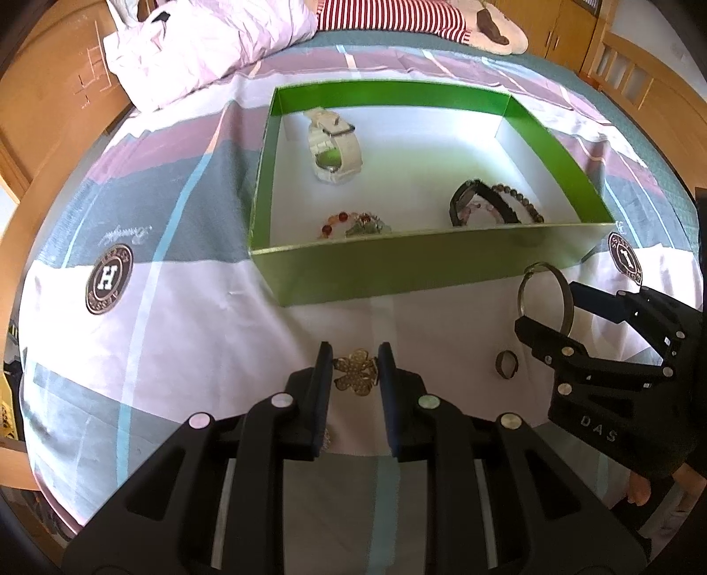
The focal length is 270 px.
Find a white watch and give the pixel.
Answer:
(333, 146)

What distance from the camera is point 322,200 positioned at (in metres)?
0.230

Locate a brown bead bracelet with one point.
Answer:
(522, 201)

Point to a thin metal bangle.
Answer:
(545, 295)

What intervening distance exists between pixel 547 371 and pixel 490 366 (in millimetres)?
54

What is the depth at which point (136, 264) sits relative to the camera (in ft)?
0.662

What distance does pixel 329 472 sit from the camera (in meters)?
0.137

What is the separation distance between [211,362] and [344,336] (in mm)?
97

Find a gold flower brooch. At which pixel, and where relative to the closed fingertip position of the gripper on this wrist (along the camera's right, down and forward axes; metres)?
[355, 369], offset (0.001, 0.006, -0.011)

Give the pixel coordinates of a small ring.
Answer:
(506, 364)

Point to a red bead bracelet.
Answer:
(348, 223)

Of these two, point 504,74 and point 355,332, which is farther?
point 504,74

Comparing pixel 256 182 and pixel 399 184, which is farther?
pixel 399 184

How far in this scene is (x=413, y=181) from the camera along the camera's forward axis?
0.243 m

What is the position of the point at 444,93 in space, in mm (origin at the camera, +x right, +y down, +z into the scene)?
(99, -204, 234)

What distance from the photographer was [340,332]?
0.179m

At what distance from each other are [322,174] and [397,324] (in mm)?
147

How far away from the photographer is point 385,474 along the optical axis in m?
0.136

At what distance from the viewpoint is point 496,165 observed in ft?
0.861

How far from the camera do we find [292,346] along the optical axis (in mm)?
173

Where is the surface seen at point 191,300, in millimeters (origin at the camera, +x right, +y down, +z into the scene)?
(-128, 15, 187)

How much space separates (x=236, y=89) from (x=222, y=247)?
348 millimetres

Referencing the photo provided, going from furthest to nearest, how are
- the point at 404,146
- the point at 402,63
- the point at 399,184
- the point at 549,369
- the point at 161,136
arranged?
1. the point at 402,63
2. the point at 161,136
3. the point at 404,146
4. the point at 399,184
5. the point at 549,369
